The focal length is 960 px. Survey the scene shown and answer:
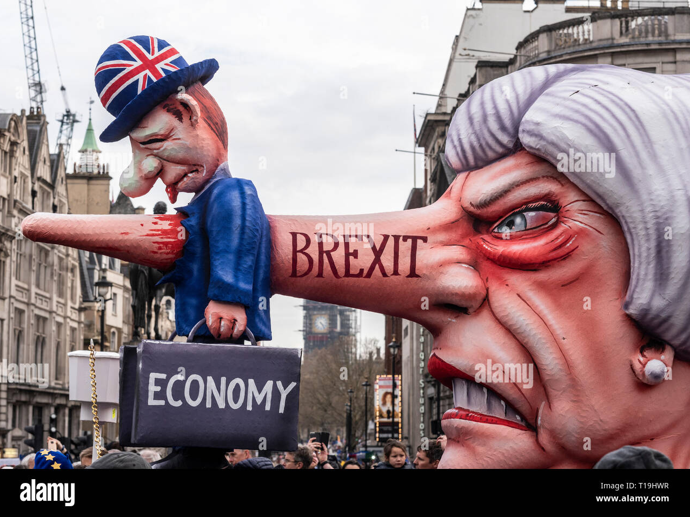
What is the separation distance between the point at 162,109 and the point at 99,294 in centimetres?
1566

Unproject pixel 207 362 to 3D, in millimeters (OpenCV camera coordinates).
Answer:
(-722, 545, 5046)

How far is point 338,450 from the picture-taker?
60.2m

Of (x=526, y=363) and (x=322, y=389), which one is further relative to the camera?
(x=322, y=389)

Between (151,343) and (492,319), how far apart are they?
1987 millimetres

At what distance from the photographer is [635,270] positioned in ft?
17.6

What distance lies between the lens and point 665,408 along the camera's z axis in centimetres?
552

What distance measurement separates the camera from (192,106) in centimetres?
565

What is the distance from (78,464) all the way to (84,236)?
4.09 metres

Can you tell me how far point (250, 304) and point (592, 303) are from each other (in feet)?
6.39

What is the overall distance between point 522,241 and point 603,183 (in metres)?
0.58

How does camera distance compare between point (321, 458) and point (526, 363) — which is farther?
point (321, 458)

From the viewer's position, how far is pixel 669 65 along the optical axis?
26.2 meters

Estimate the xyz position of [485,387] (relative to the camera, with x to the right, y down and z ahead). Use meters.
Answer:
(0.83, 0.76, 5.68)

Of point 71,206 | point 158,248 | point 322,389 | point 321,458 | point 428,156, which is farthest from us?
point 322,389

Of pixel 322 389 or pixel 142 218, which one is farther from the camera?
pixel 322 389

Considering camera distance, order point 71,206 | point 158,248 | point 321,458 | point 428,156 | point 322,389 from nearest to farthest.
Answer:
point 158,248 → point 321,458 → point 428,156 → point 71,206 → point 322,389

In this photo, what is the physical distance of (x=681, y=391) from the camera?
5.57 meters

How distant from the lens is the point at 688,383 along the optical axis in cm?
558

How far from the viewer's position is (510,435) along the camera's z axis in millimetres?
5563

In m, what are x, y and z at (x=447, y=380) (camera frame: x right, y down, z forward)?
(0.63, 0.75, 5.94)

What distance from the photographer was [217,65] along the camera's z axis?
5921mm

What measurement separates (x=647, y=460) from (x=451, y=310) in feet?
8.65
